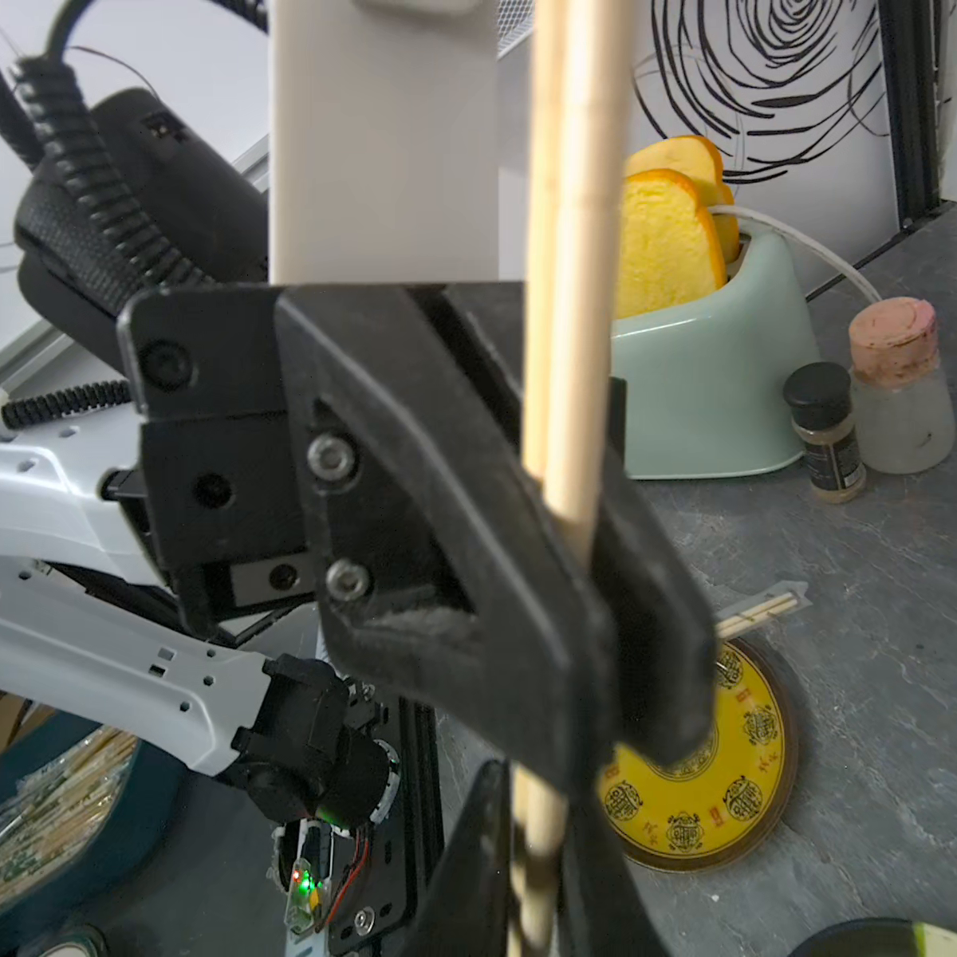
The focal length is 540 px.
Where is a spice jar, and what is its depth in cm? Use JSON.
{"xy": [818, 396], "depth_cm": 35.6}
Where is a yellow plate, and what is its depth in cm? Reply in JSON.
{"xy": [696, 812], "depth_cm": 32.8}
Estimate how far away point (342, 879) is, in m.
0.406
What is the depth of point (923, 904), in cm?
25.9
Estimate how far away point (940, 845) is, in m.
0.268
